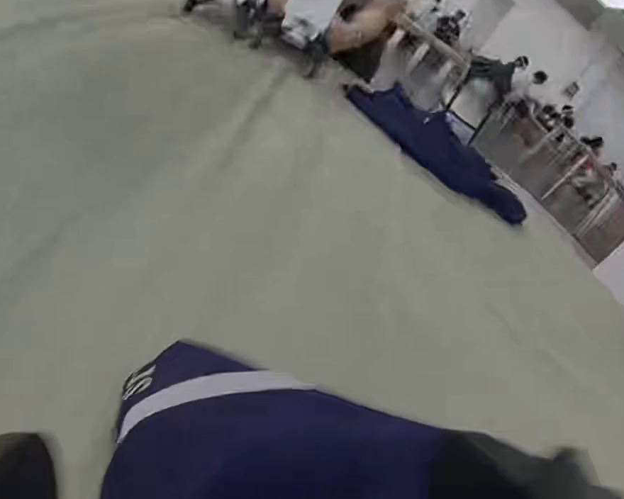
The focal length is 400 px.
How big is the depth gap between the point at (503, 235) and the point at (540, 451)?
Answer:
Around 36 centimetres, I think.
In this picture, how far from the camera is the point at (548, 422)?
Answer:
It's roughly 42 centimetres from the lens.
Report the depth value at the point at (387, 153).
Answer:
The camera is 67 centimetres from the point at (387, 153).
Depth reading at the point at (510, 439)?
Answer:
36 centimetres from the camera.
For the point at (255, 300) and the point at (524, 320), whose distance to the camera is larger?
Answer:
Looks like the point at (524, 320).
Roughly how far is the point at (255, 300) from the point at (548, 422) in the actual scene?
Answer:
Straight line: 40 centimetres.
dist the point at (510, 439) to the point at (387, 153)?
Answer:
It's about 47 centimetres.
